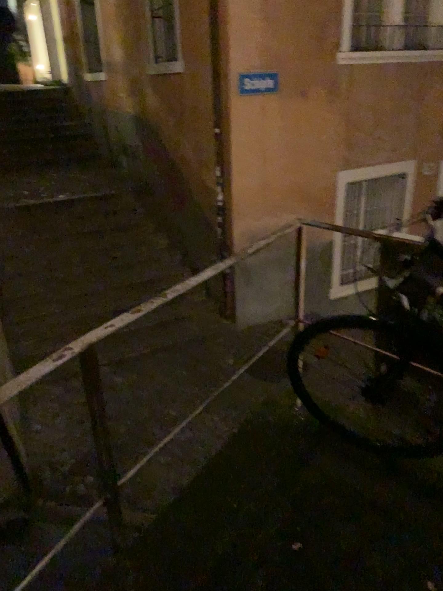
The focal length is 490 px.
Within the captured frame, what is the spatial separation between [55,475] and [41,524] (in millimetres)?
741

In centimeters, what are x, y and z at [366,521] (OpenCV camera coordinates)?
(50, 80, 168)

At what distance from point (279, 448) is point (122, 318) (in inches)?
46.2

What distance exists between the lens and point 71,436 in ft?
14.3

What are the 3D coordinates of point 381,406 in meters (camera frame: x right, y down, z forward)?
(0.65, 0.47, 1.96)

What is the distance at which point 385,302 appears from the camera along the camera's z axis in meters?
1.69

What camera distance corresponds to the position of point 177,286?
1.35m

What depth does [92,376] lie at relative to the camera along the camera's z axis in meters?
1.14

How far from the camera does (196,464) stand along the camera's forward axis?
3.81m

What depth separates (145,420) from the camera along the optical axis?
4.49 m

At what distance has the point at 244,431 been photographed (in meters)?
2.12

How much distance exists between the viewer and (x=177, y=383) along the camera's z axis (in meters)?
4.97

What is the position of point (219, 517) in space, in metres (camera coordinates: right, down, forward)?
(0.00, 0.81, 1.73)

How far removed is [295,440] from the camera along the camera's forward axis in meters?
2.09

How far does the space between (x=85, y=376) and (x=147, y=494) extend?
2.72 meters
